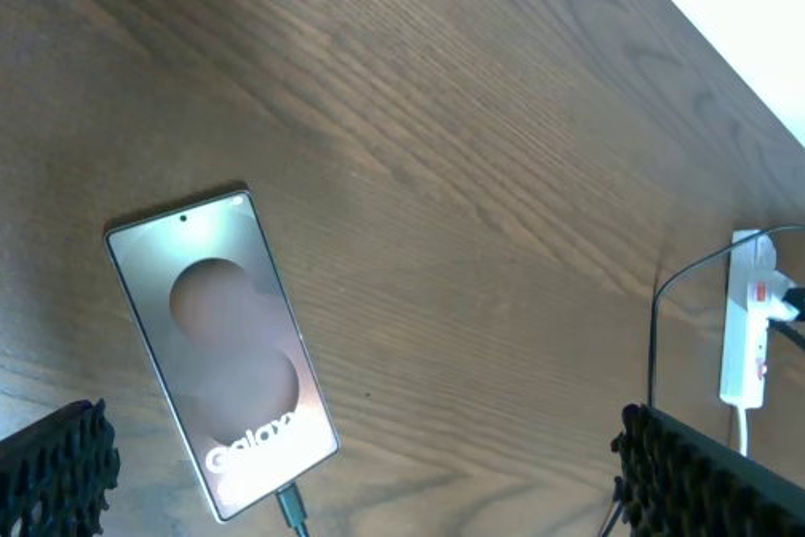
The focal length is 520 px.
Give the straight-line distance between the phone at pixel (192,259) and the tool tip. [mm] Just the number.
Answer:
201
